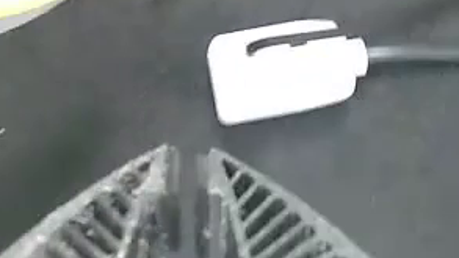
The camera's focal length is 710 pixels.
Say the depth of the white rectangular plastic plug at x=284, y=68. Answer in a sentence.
The depth is 0.25 metres.
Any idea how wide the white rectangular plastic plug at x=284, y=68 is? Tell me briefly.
roughly 0.03 metres
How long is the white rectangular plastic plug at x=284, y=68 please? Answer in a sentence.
It's 0.06 metres long.
